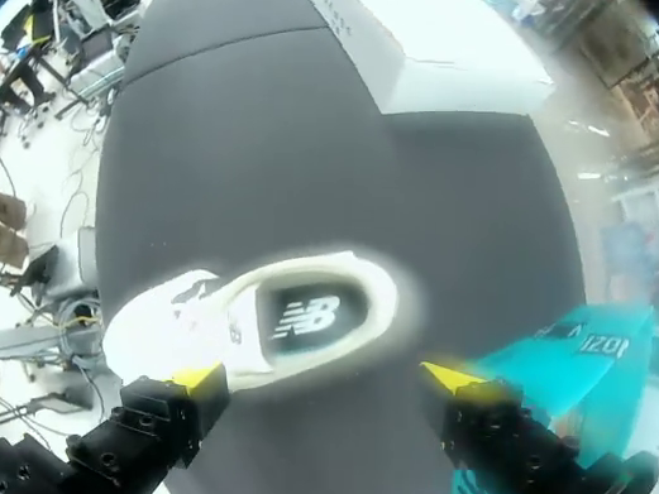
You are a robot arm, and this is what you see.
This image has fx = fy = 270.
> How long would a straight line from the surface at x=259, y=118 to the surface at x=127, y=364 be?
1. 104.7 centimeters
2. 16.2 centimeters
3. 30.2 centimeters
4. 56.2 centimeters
3. 30.2 centimeters
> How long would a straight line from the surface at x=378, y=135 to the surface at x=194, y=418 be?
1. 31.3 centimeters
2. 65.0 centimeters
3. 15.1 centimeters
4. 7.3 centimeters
1. 31.3 centimeters
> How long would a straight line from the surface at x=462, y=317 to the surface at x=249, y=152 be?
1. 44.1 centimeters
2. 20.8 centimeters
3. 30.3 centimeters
3. 30.3 centimeters
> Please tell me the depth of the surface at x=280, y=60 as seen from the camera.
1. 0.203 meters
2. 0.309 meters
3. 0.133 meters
2. 0.309 meters
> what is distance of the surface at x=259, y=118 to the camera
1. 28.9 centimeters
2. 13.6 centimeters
1. 28.9 centimeters
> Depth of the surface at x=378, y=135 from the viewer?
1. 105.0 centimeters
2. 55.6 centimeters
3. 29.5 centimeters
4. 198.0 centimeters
3. 29.5 centimeters
